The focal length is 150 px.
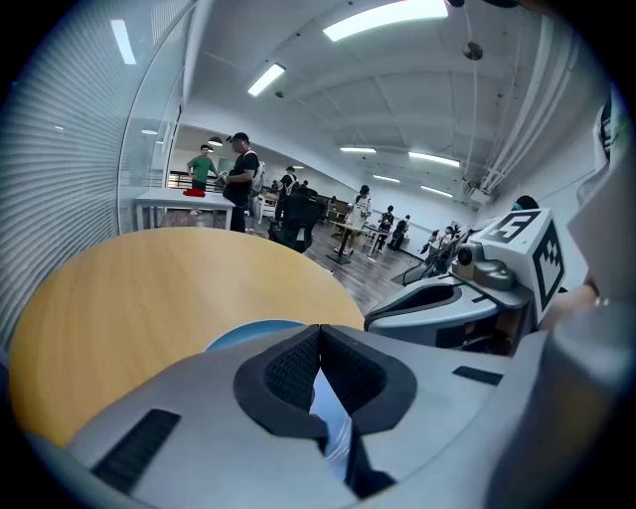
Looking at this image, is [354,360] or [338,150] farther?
[338,150]

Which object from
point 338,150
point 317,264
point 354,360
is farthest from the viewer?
point 338,150

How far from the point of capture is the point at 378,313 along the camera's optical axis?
0.151 meters

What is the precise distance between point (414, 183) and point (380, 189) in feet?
5.590

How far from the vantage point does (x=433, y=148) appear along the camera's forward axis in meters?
3.477

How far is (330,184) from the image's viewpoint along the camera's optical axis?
6.533 meters

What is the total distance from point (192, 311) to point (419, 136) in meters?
5.748

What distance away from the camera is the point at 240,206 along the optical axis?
1.831m

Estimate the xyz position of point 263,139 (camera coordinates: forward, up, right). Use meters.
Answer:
(3.876, 3.528, -1.676)

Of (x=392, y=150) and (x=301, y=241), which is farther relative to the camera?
(x=392, y=150)

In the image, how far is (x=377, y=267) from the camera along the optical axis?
355.1cm

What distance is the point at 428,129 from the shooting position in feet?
9.288

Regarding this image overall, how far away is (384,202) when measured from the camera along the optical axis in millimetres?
6712

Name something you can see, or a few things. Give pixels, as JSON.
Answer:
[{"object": "plate", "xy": [244, 336]}]

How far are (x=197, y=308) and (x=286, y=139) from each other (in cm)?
569.2

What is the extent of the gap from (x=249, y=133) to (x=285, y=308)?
518.2cm

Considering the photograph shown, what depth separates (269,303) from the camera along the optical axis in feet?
1.193

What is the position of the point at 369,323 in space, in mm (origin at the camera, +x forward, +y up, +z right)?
(149, -76, 55)
